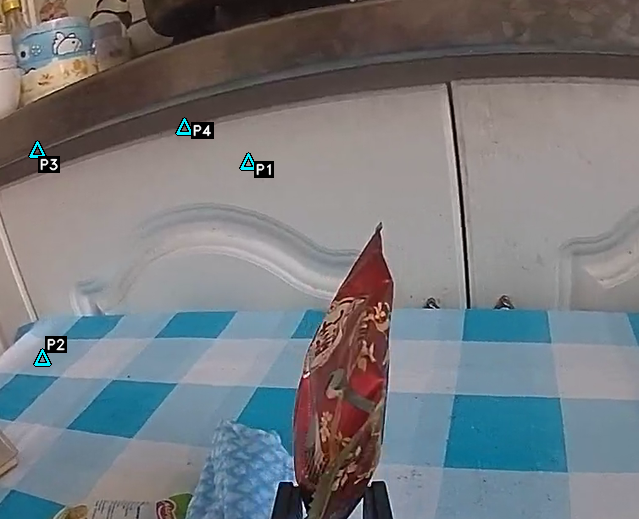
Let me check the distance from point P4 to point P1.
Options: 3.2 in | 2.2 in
2.2 in
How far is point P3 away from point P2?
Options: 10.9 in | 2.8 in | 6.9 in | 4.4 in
6.9 in
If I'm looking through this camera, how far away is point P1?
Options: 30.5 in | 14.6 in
14.6 in
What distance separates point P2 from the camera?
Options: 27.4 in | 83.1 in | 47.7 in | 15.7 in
15.7 in
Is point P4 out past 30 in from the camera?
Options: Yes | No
No
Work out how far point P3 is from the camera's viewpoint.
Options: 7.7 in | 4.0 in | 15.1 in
15.1 in
